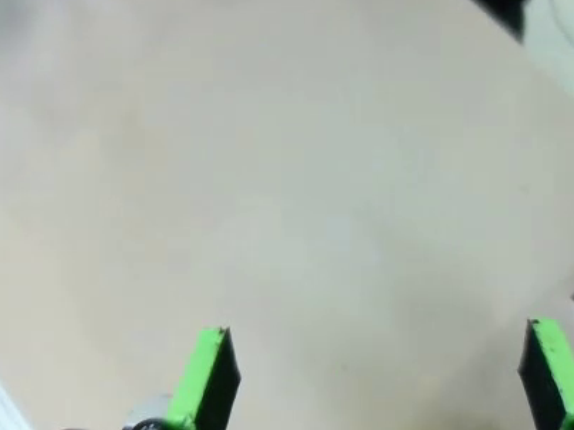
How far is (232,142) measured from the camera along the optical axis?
17.97 inches

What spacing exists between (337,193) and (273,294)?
0.328 feet

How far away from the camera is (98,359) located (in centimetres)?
45.2

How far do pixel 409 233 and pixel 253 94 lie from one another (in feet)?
0.610

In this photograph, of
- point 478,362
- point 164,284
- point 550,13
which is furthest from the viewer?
point 550,13

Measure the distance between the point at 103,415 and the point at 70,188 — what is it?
0.717 feet

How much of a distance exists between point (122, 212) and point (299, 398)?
0.229 m

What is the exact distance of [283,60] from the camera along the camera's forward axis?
18.08 inches

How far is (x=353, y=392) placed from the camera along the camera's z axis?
40.7 centimetres

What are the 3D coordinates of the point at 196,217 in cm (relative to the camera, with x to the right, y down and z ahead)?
(-8.0, 0.3, 45.2)

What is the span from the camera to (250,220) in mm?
443

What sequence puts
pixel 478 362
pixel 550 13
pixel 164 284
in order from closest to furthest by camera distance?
pixel 478 362 < pixel 164 284 < pixel 550 13

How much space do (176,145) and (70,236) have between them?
0.138m

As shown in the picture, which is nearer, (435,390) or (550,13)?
(435,390)

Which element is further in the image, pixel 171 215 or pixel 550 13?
pixel 550 13

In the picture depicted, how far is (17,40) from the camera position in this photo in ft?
1.718

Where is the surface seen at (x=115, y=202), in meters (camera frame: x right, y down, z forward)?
(-0.161, -0.011, 0.470)

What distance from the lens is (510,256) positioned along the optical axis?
39.9 cm

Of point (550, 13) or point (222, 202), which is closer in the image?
point (222, 202)

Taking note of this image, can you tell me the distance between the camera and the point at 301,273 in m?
0.429

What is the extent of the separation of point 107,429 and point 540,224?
0.432 metres

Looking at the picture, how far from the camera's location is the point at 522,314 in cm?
39.0

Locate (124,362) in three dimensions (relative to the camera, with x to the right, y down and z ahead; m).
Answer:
(-0.151, 0.134, 0.447)
